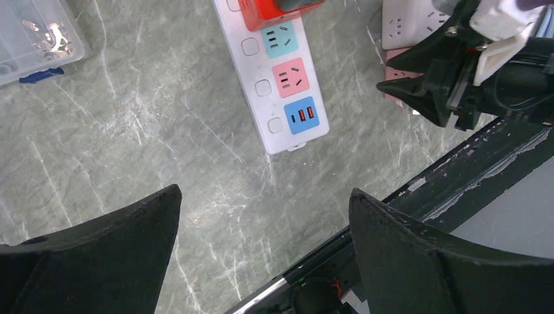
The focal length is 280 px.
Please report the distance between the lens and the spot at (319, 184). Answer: 37.4 cm.
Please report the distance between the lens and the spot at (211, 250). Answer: 36.5 cm.
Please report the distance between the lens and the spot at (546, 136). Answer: 43.6 cm.
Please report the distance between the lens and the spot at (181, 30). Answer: 28.9 cm.
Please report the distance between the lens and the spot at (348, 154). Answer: 37.2 cm.
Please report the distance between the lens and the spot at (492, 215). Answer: 45.9 cm.
